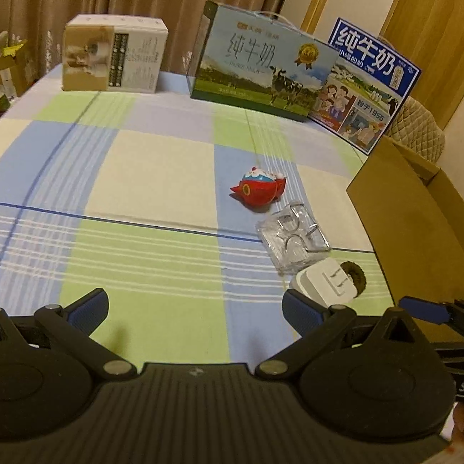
Is the red toy more than 9 cm wide? Yes or no?
no

Given the red toy, is the cardboard box @ (110,52) left or right of it in the image?
left

To place the red toy at the cardboard box @ (110,52), would a person move it down or up in the picture?
up

